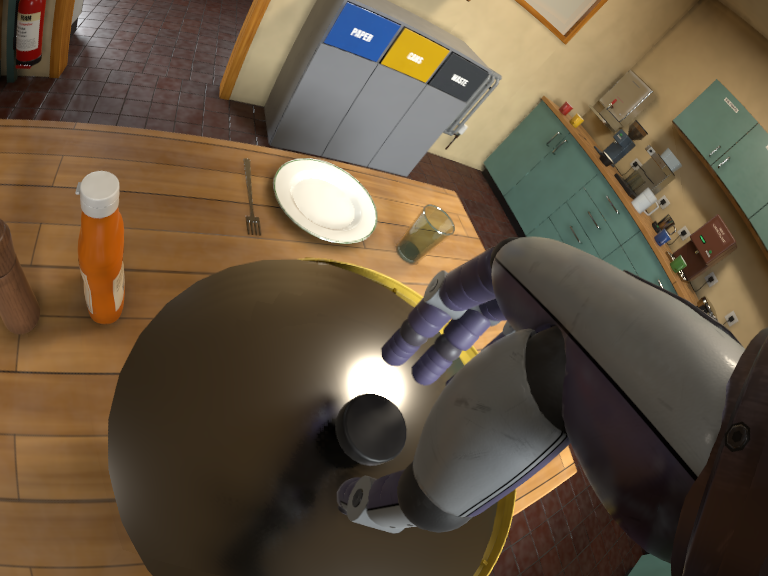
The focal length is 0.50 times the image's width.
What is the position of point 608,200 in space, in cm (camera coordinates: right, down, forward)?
(145.8, -56.8, 218.0)

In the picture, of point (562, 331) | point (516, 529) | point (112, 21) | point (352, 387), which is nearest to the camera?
point (562, 331)

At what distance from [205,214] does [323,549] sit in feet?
1.790

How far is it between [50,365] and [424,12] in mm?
2318

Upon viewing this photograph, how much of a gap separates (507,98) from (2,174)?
2942 millimetres

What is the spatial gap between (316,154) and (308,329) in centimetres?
204.4

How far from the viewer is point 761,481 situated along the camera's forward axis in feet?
0.081

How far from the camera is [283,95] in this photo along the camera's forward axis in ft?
5.974

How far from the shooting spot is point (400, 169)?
240.3 centimetres

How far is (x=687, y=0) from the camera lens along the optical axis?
70.83 inches

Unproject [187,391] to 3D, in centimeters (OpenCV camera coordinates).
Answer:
(-10.1, 5.3, 17.6)

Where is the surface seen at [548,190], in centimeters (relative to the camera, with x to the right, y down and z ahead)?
(120.6, -71.5, 260.2)

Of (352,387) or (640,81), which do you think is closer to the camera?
(352,387)

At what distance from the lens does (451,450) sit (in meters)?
0.084

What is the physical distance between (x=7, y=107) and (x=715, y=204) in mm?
4330

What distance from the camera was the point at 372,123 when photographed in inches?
78.96

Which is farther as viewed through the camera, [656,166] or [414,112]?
[656,166]

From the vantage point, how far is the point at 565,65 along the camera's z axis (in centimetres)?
235.6

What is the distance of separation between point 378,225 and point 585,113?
3.096 m

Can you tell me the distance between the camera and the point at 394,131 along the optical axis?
2102 mm

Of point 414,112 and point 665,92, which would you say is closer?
point 414,112

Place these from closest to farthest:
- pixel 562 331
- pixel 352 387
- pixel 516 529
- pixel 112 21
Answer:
1. pixel 562 331
2. pixel 352 387
3. pixel 516 529
4. pixel 112 21

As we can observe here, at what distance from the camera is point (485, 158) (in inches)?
123.16
